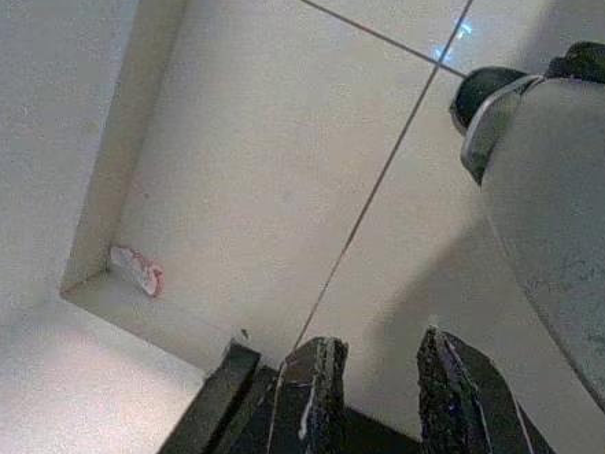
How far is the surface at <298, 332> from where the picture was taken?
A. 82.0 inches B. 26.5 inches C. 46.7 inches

B. 26.5 inches

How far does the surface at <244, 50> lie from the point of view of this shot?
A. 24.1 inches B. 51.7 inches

A. 24.1 inches

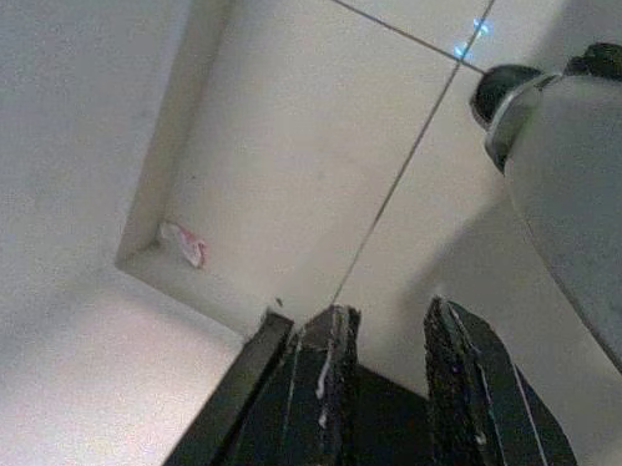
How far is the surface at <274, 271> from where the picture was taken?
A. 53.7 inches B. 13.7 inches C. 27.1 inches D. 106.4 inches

C. 27.1 inches

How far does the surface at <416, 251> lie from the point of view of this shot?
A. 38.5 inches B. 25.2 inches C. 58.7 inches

B. 25.2 inches

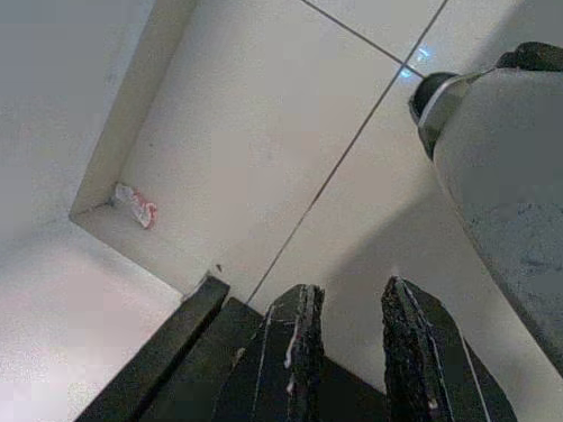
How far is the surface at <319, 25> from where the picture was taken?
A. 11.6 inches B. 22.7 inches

B. 22.7 inches

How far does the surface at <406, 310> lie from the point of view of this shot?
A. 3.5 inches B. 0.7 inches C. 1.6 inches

A. 3.5 inches

